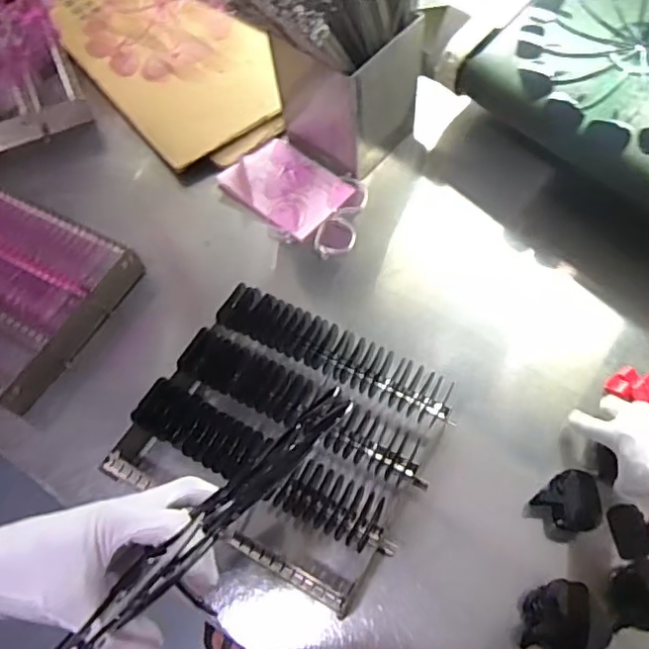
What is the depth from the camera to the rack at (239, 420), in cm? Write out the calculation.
Edges: (143, 395), (394, 551)
Physical span parallel to the image plane ≈ 33.3 cm
Apparent span = sqrt((394 - 143)^2 + (551 - 395)^2) = 296 px
Focal length ≈ 590 px
Depth = focal length * physical span / apparent span = 590 * 33.3 / 296 = 66.4 cm
